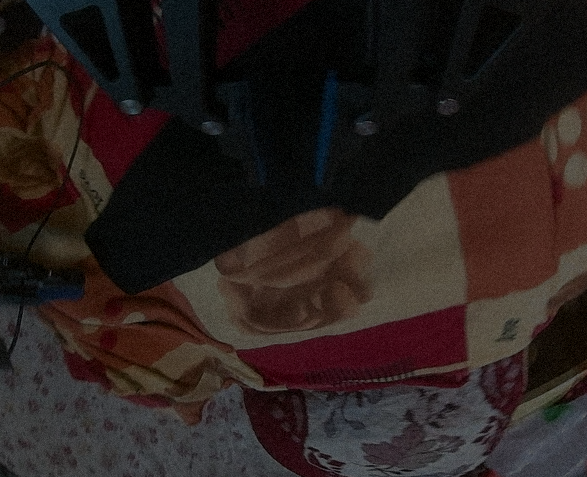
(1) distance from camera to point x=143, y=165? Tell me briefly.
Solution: 20.9 cm or so.
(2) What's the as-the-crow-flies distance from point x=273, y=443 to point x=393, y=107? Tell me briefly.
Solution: Somewhere around 56.2 cm.
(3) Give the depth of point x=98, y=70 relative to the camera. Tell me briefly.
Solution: It's about 4.8 cm away.
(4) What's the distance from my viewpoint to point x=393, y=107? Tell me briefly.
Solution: Around 6.7 cm.
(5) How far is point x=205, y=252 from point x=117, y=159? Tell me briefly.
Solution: I get 13.9 cm.
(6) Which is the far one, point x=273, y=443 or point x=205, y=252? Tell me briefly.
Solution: Point x=273, y=443, I'd say.
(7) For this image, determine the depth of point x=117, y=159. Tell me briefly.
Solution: The camera is 23.2 cm from point x=117, y=159.
